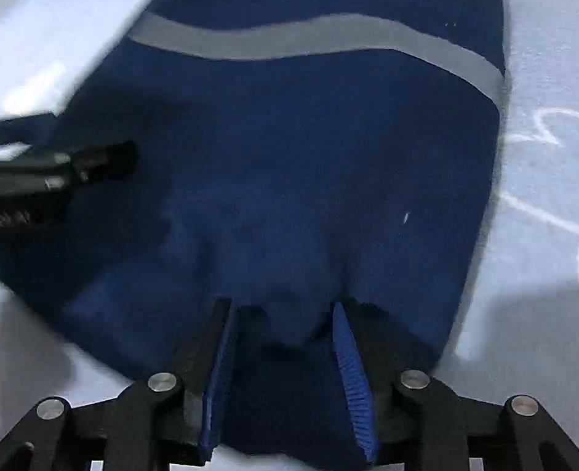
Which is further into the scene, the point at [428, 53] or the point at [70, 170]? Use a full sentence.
Between the point at [428, 53] and the point at [70, 170], the object deeper in the scene is the point at [428, 53].
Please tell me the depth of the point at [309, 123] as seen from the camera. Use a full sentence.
The point at [309, 123] lies at roughly 15.4 centimetres from the camera.
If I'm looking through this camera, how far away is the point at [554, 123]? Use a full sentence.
The camera sees the point at [554, 123] at a depth of 16.7 centimetres.
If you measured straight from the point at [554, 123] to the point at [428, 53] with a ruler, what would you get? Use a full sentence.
Going straight from the point at [554, 123] to the point at [428, 53] covers 8.7 centimetres.
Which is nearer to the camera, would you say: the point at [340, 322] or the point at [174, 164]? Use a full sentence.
Out of the point at [340, 322] and the point at [174, 164], closest to the camera is the point at [340, 322].
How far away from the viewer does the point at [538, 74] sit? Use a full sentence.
The distance between the lens and the point at [538, 74] is 18.3 centimetres.
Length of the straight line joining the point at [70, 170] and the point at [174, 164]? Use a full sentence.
distance from the point at [70, 170] to the point at [174, 164] is roughly 4.9 centimetres
